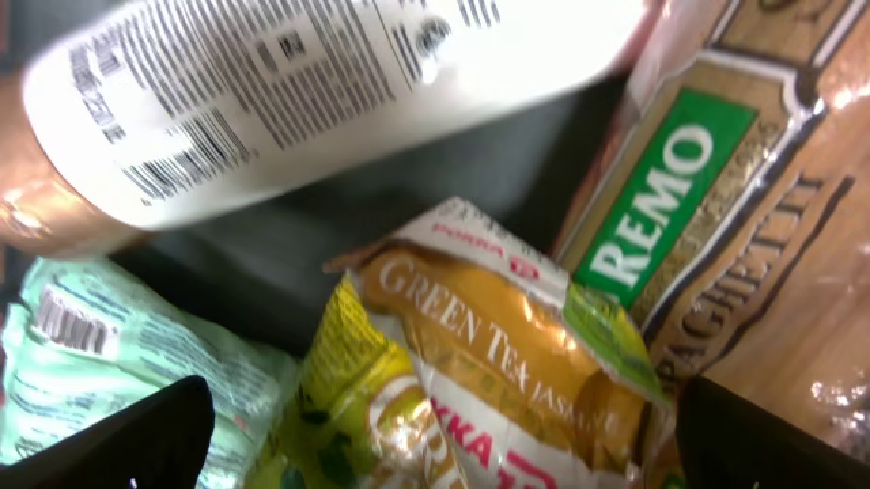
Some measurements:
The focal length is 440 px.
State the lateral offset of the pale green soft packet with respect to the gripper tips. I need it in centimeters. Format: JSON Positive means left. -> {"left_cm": 9.2}
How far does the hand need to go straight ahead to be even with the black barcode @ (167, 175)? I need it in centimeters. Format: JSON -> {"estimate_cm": 2.4}
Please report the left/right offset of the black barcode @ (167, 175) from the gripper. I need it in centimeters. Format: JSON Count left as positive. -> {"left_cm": 5.9}
